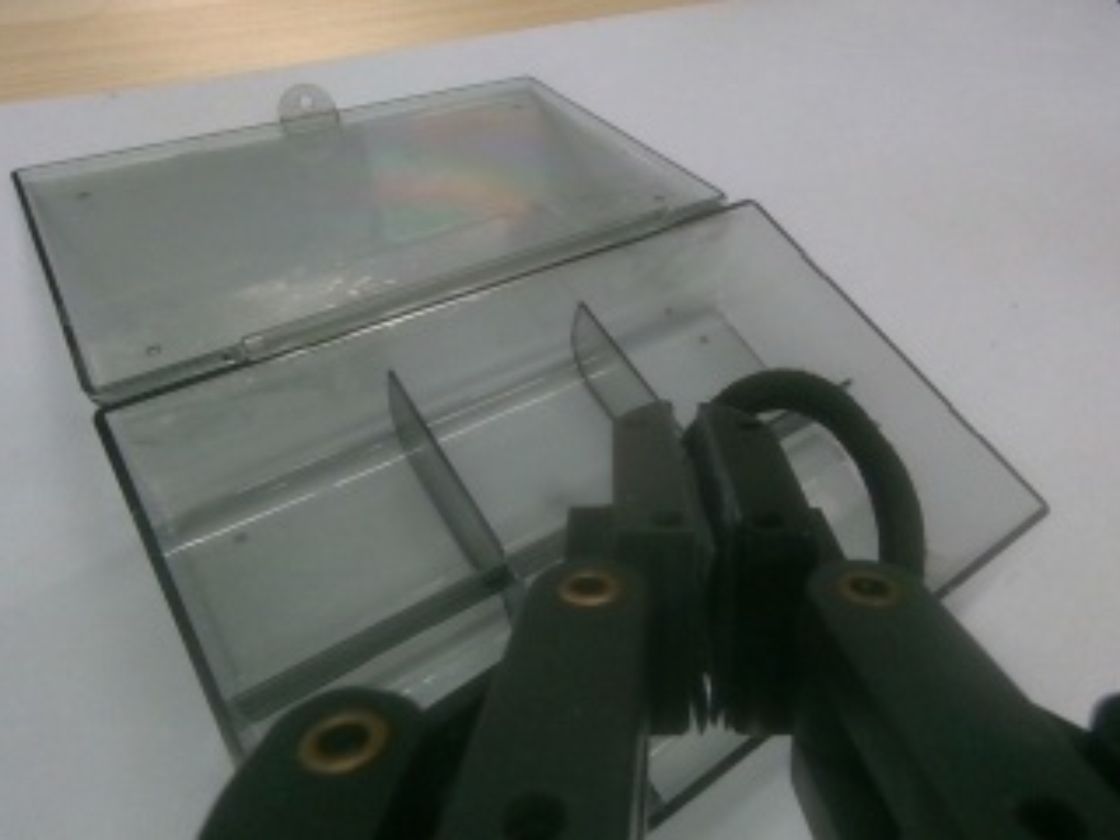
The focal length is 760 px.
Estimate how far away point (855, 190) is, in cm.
32.3
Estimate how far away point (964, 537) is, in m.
0.233
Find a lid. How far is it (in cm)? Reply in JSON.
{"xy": [327, 211], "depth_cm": 24.8}
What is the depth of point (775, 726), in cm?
8.2
